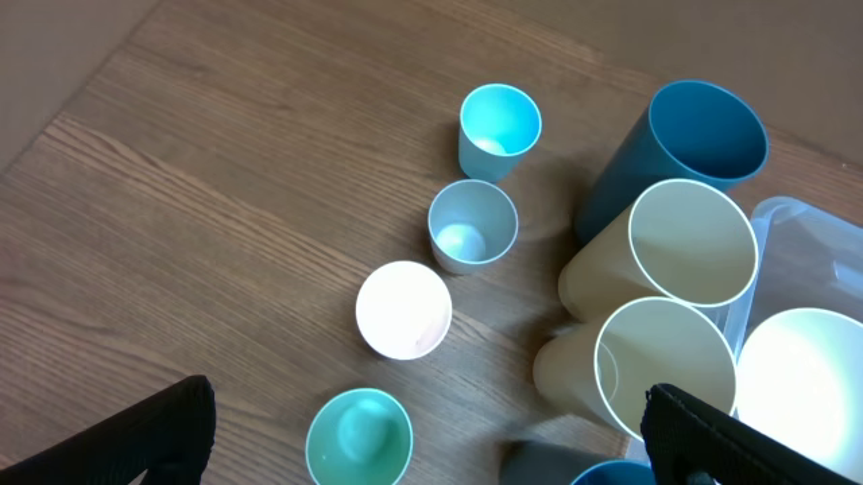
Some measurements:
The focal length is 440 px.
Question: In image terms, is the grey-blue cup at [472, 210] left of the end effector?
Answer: No

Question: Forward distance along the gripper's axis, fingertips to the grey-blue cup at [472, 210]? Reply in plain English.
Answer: Counting only the direction the gripper points, the grey-blue cup at [472, 210] is ahead of the jaw tips by 12.8 in.

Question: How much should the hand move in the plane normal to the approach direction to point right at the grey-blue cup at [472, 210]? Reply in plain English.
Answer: In the end effector's frame, pointing the fingers straight at the grey-blue cup at [472, 210] calls for a shift of 1.5 in right and 3.4 in down.

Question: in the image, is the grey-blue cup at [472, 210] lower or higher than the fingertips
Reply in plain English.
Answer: In the image, the grey-blue cup at [472, 210] appears higher than the fingertips.

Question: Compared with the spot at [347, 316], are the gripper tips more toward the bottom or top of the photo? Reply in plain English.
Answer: The gripper tips are nearer the bottom of the photo than the spot at [347, 316].

